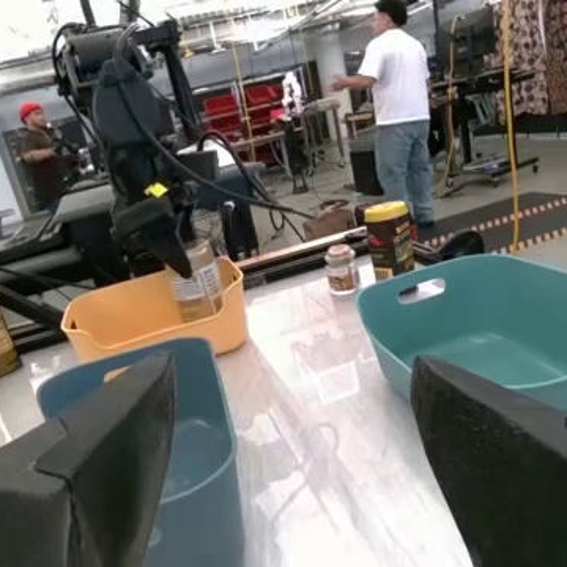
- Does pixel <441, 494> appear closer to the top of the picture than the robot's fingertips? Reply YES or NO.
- NO.
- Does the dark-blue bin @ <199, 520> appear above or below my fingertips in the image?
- In the image, the dark-blue bin @ <199, 520> is below the fingertips.
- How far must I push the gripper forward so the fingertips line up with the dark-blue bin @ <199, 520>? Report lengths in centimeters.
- 11.6cm ahead.
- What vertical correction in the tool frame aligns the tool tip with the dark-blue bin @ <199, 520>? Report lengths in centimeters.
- Jog 15.9cm down.
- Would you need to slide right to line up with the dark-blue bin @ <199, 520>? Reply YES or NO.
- NO
